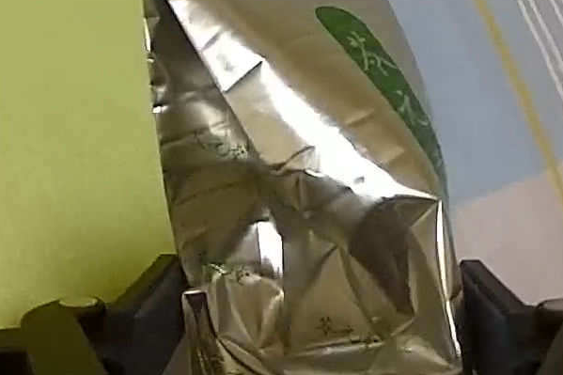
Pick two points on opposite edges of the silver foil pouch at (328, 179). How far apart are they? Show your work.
Real size ≈ 5.6 cm
Endpoints: (168, 202), (441, 163)
Apparent size = √((441 - 168)² + (202 - 163)²) = 276 px
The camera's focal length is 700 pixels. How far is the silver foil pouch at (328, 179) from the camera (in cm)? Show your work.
Distance from the camera = focal length × real size / apparent size = 700 × 5.6 / 276 = 14.2 cm
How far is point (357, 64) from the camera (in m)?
0.148
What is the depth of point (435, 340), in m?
0.126
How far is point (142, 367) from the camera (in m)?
0.111
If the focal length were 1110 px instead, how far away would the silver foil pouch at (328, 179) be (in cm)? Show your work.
Distance from the camera = focal length × real size / apparent size = 1110 × 5.6 / 276 = 22.5 cm
